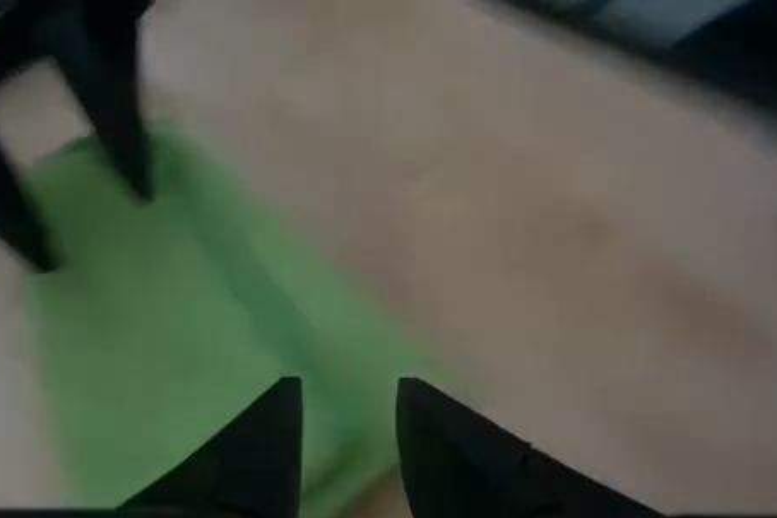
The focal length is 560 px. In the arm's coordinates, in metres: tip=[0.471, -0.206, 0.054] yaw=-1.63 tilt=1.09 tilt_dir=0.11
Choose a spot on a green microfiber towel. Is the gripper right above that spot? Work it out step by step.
Green microfiber towel: at (190, 306)
Where the gripper would land: (414, 513)
Error right in the image ≈ -0.076 m
Error up in the image ≈ 0.090 m
Image right, in the arm's axes = (cos(yaw), sin(yaw)) = (cos(-1.63), sin(-1.63)) = (-0.059, -0.998)
Image up, in the arm's axes = (-sin(yaw), cos(yaw)) = (0.998, -0.059)
Move = error right × image right + error up × image up = -0.076 × (-0.059, -0.998) + 0.090 × (0.998, -0.059) = (0.094, 0.071) m
Target = tip + move = (0.471, -0.206) + (0.094, 0.071) = (0.565, -0.135) m
Distance to move = √(0.094² + 0.071²) = 0.118 m
Lined up (within 0.02 m)? 0.118 ≥ 0.02, so no
